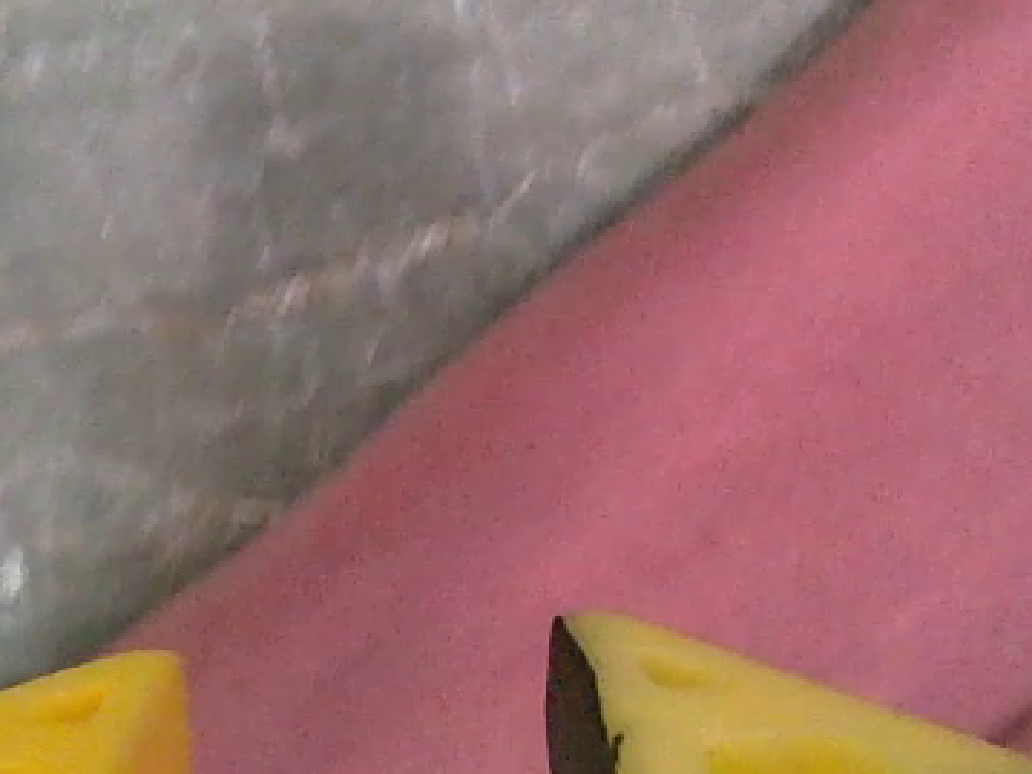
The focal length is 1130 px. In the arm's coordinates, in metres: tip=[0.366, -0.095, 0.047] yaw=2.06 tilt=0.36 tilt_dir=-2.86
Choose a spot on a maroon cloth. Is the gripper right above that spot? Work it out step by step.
Maroon cloth: pixel (904, 412)
Where the gripper would land: (356, 613)
Gap right in the image ~ 0.063 m
Gap up in the image ~ 0.012 m
Image right, in the arm's axes = (cos(yaw), sin(yaw)) = (cos(2.06), sin(2.06)) = (-0.470, 0.883)
Image up, in the arm's axes = (-sin(yaw), cos(yaw)) = (-0.883, -0.470)
Move = gap right * image right + gap up * image up = 0.063 * (-0.470, 0.883) + 0.012 * (-0.883, -0.470) = (-0.040, 0.050) m
Target = tip + move = (0.366, -0.095) + (-0.040, 0.050) = (0.326, -0.045) m
Length of the move = sqrt((-0.040)**2 + 0.050**2) = 0.064 m
Lined up (within 0.02 m)? 0.064 >= 0.02, so no
